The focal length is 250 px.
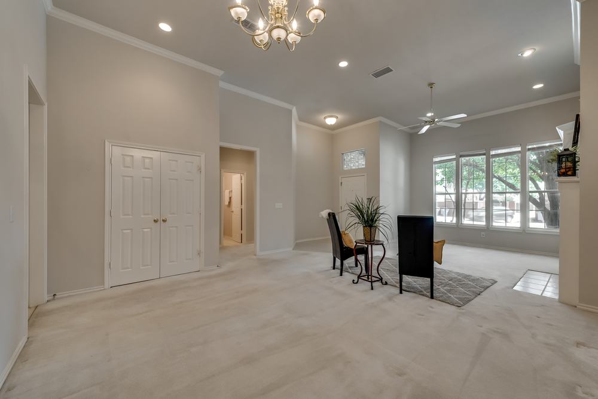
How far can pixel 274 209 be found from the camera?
559 centimetres

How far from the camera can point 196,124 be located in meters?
4.11

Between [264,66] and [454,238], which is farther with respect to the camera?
[454,238]

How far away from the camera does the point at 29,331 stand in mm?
2244

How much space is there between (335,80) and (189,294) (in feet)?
14.2

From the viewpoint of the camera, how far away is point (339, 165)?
7.72 metres

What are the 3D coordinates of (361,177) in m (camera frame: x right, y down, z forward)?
(1.78, -0.64, 7.01)

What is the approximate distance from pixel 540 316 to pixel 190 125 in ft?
16.9

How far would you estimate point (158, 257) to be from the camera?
12.2 ft

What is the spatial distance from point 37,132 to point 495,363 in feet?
16.3

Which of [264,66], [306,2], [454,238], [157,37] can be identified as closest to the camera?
[306,2]

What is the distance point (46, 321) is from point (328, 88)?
5.32 m

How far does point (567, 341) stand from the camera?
210cm

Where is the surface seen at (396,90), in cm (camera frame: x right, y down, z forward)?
(200, -224, 506)

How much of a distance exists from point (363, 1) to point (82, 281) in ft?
15.9

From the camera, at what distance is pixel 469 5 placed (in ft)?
9.37

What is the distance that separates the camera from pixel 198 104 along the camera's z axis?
412 cm

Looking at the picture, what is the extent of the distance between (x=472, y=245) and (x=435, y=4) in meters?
5.85

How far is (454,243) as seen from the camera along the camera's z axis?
679 cm

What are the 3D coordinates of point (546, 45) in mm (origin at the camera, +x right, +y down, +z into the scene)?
(3593, -2232, 3568)

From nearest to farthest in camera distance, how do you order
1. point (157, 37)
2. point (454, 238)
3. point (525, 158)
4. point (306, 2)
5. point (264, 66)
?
1. point (306, 2)
2. point (157, 37)
3. point (264, 66)
4. point (525, 158)
5. point (454, 238)

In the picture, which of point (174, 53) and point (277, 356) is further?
point (174, 53)

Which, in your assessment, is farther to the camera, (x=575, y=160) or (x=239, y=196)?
(x=239, y=196)
